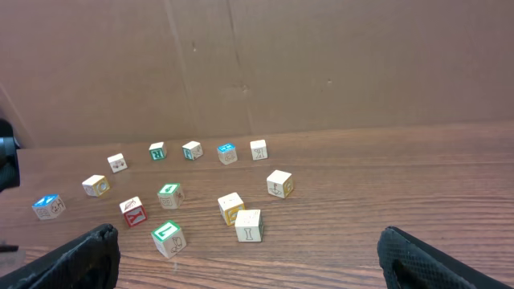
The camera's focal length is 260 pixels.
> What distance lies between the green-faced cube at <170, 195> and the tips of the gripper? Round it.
I estimate 35 cm.
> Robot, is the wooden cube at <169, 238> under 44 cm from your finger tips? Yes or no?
yes
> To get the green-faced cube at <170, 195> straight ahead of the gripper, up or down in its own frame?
Move the gripper down.
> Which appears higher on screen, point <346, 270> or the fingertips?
The fingertips are higher in the image.
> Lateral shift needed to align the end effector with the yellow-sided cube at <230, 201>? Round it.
Something like 4 cm left.
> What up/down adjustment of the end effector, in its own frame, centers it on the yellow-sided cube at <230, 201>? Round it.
Move 16 cm down.
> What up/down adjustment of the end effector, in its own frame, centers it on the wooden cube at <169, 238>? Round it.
Move the gripper 17 cm down.
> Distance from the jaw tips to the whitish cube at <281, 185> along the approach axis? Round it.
About 26 cm along the axis.
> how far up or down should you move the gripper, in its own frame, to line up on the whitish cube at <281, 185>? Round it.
You'd move 15 cm down.
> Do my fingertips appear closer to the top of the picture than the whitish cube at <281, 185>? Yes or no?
No.
